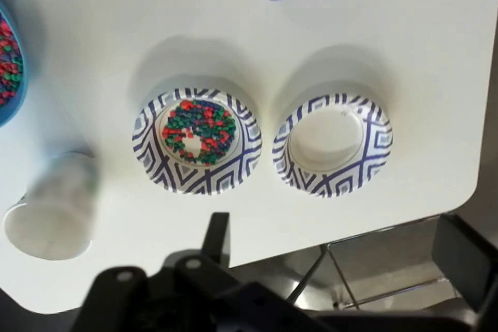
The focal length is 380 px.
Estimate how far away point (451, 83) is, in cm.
47.1
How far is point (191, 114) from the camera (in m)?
0.46
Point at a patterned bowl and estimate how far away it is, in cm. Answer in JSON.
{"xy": [184, 177], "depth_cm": 49.1}
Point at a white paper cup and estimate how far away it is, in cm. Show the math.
Pixel: (47, 221)
Edge pixels: (44, 258), (55, 159)
Span in the image = sqrt((55 - 44)^2 + (258 - 159)^2) = 100 px
Actual span: about 11.7 cm
Depth = focal length * actual span / span in the image = 380 * 11.7 / 100 = 44.5 cm
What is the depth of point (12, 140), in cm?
45.5
